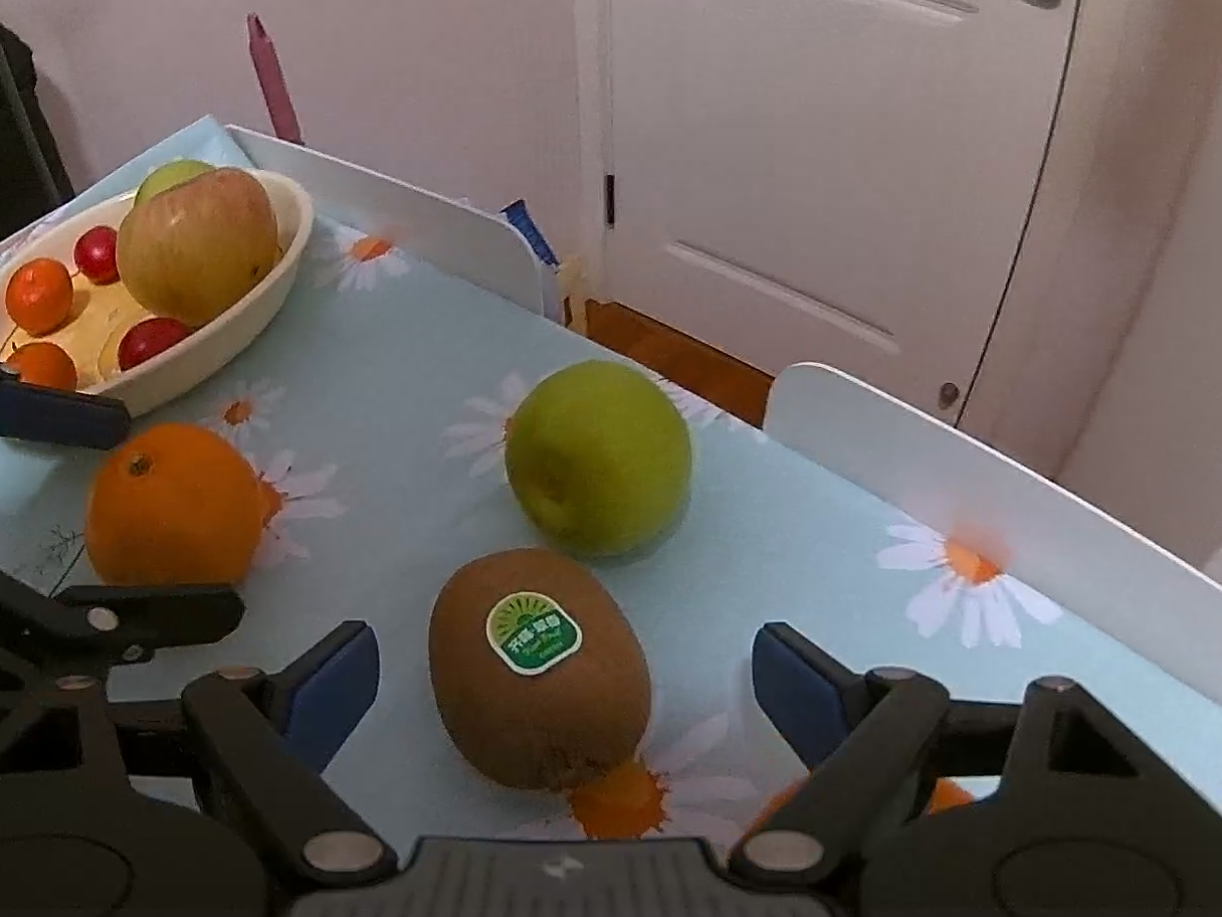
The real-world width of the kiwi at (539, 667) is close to 4.8 centimetres.
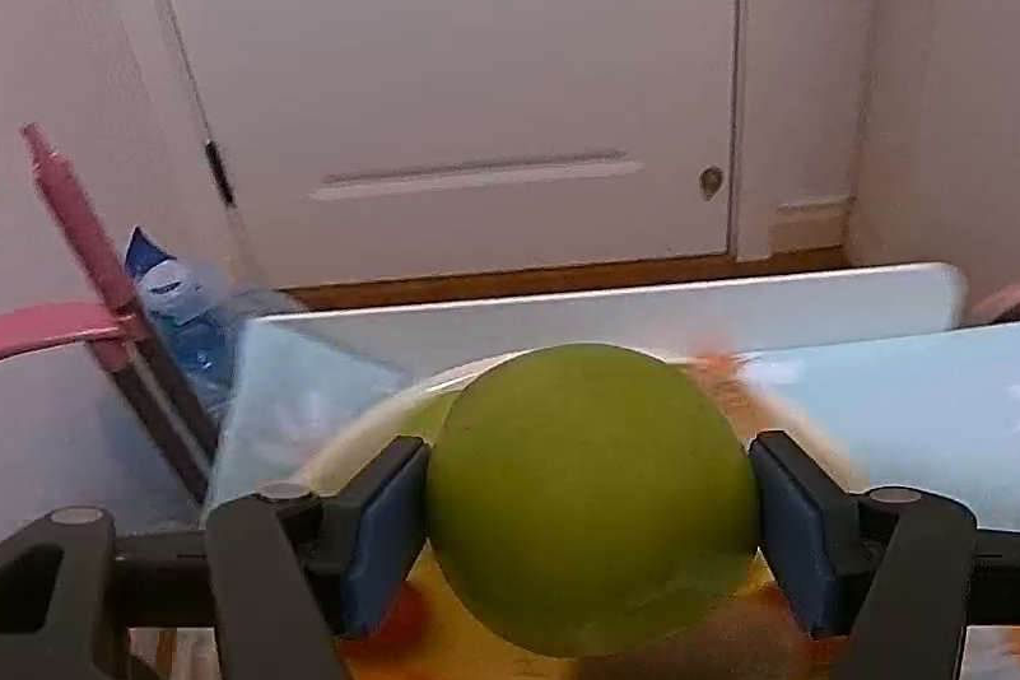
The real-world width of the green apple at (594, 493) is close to 4.7 centimetres.
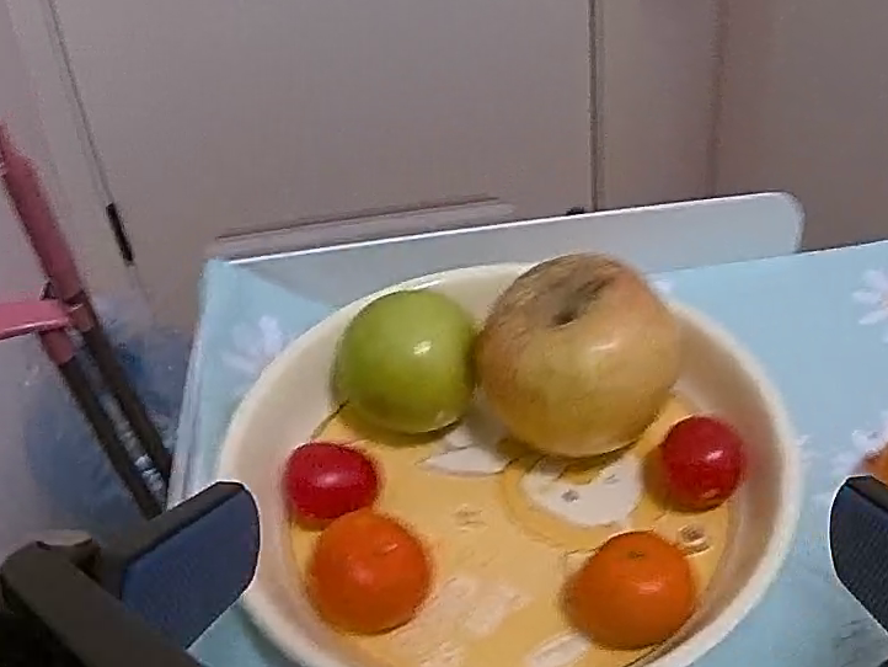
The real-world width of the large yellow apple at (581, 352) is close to 6.9 centimetres.
